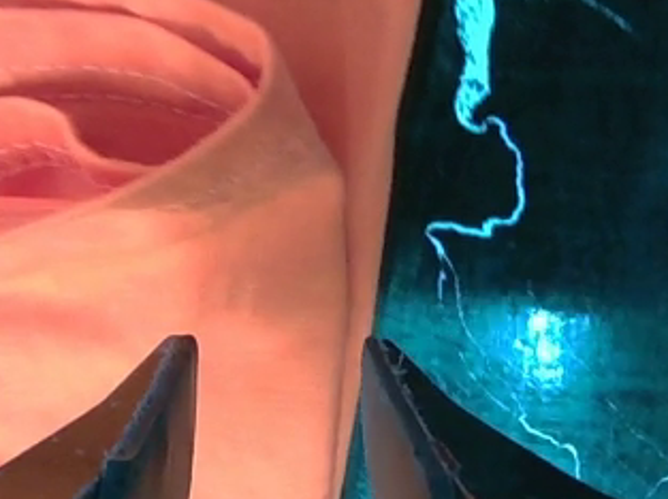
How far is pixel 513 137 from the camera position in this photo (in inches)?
5.62

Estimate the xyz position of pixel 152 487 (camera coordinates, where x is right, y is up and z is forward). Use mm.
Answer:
(-21, -28, 97)

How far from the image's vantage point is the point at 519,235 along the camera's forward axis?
0.150m

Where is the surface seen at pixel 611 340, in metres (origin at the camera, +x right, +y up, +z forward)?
(0.050, -0.016, 0.154)

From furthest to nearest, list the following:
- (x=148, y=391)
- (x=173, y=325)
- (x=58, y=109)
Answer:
(x=173, y=325) > (x=58, y=109) > (x=148, y=391)

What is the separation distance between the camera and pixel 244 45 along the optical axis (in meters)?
0.134

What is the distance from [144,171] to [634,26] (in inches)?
3.17

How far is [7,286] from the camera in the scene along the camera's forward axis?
16.1 cm

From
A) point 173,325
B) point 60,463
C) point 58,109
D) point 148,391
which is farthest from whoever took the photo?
point 173,325

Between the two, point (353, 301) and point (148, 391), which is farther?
point (353, 301)

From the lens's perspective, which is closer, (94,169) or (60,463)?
(60,463)

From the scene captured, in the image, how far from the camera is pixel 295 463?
0.169 m

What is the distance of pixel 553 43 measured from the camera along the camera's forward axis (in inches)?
5.29

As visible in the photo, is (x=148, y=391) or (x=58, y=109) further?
(x=58, y=109)

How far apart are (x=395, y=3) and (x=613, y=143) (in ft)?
0.139

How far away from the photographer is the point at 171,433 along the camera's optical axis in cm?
11.3

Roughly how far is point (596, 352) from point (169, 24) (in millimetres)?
96

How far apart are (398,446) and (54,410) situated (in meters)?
0.099

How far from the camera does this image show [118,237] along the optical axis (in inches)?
5.77

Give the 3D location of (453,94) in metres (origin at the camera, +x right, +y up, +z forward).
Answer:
(0.020, 0.026, 0.142)

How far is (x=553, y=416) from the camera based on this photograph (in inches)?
6.47

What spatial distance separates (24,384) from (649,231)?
0.126m
